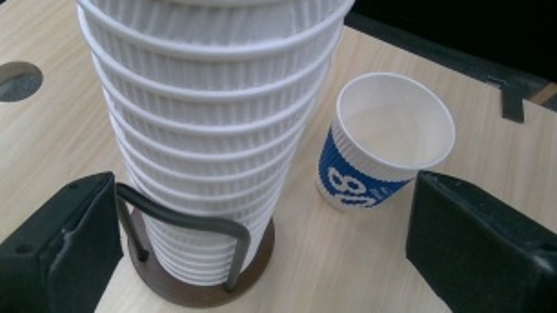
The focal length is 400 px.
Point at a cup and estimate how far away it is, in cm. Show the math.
Position in the image: (390, 139)
Endpoints: (342, 91), (405, 182)
Apparent size = sqrt((405 - 342)**2 + (182 - 91)**2) = 111 px
True size ~ 7.4 cm
Distance from the camera = focal length * true size / apparent size = 400 * 7.4 / 111 = 26.7 cm
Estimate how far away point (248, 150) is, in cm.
12.8
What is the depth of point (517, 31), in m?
1.09
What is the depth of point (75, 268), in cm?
7.5
